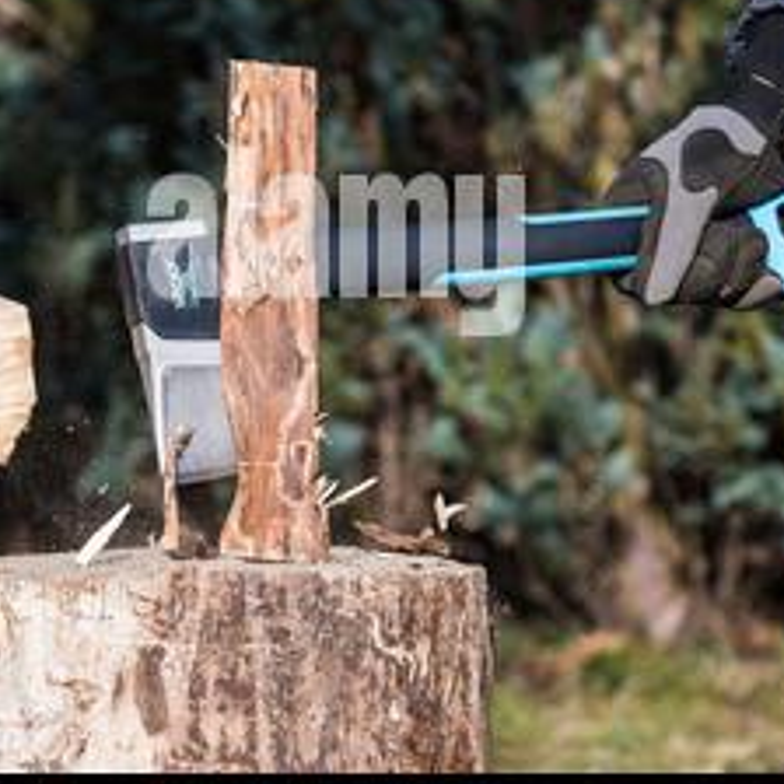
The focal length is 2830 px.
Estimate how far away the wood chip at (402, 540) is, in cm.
339.6
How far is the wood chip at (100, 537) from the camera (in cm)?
326.0
